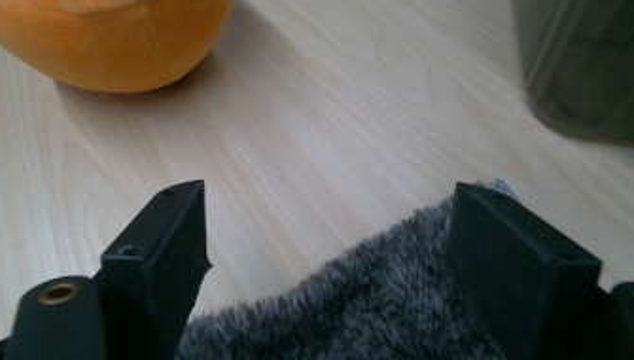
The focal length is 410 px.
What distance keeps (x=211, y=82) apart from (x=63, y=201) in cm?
9.7

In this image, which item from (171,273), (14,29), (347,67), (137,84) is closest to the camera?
(171,273)

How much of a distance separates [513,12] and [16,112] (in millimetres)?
296

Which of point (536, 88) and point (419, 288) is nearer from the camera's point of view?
point (419, 288)

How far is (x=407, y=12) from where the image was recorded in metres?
0.261

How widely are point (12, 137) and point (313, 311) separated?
18.3 cm

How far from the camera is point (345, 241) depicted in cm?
17.0

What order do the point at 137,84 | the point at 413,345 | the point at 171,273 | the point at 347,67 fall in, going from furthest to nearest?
the point at 347,67, the point at 137,84, the point at 413,345, the point at 171,273

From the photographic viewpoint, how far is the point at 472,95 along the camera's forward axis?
21.9 cm

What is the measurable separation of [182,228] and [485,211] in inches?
2.45

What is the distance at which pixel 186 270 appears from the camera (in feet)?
0.277

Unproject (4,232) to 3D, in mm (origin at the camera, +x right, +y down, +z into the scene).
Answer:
(-137, 23, 170)

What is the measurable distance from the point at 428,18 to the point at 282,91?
0.108 m

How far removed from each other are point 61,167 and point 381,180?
0.153 meters

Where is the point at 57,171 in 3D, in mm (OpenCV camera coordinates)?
(-125, -4, 188)

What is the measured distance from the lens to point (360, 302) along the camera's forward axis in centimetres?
13.5

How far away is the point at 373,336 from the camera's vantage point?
13.1 centimetres

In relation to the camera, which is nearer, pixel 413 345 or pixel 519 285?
pixel 519 285

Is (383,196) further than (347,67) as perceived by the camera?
No

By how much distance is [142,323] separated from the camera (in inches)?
2.63

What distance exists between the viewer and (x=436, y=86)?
0.222m

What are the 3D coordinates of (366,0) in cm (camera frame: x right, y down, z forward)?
(3.2, -11.6, 26.8)

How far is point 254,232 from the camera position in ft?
0.564
